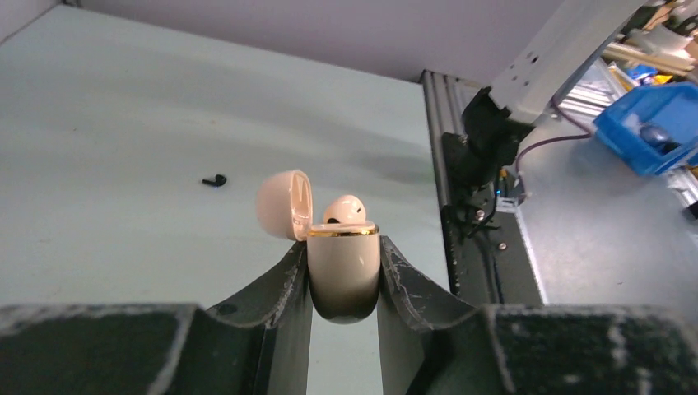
What is the distance between the camera and the surface at (x=649, y=235), in centimeters? Roughly is fine. Return JSON.
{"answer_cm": 59}
Can you tell me whether the surface at (x=472, y=143) or the surface at (x=155, y=258) is closer to the camera? Return JSON.
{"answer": "surface at (x=155, y=258)"}
Using depth, how far is the surface at (x=379, y=217) from the surface at (x=498, y=58), in centimeters? Roughly is fine. Return JSON.
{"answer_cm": 49}
Which lies at the greater depth: the surface at (x=379, y=217) or the surface at (x=583, y=205)? Return JSON.
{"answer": "surface at (x=583, y=205)"}
Give the depth of the surface at (x=27, y=300) relative to the camera. Use centimeters. Roughly is fine. Return JSON.
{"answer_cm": 34}
Does the surface at (x=498, y=58) fall at a range of less than 40 centimeters from the camera? Return JSON.
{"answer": false}
